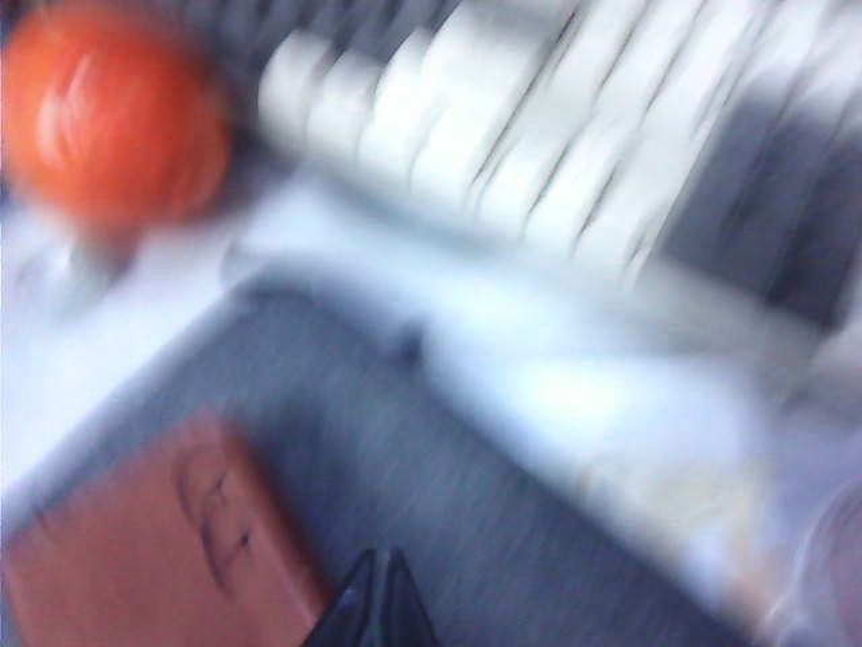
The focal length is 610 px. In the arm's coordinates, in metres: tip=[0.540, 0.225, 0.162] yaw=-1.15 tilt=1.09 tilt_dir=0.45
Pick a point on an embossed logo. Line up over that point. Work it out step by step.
Embossed logo: at (209, 537)
Spot straight below the gripper: (421, 615)
Offset right in the picture: about -0.049 m
Offset up in the picture: about 0.013 m
Picture right, in the arm's axes = (cos(yaw), sin(yaw)) = (cos(-1.15), sin(-1.15)) = (0.408, -0.913)
Picture up, in the arm's axes = (-sin(yaw), cos(yaw)) = (0.913, 0.408)
Move = offset right * picture right + offset up * picture up = -0.049 * (0.408, -0.913) + 0.013 * (0.913, 0.408) = (-0.008, 0.050) m
Goal = tip + move = (0.540, 0.225) + (-0.008, 0.050) = (0.532, 0.275) m
Distance to move = sqrt((-0.008)^2 + 0.050^2) = 0.051 m
Lined up to begin with (within 0.02 m)? 0.051 >= 0.02, so no
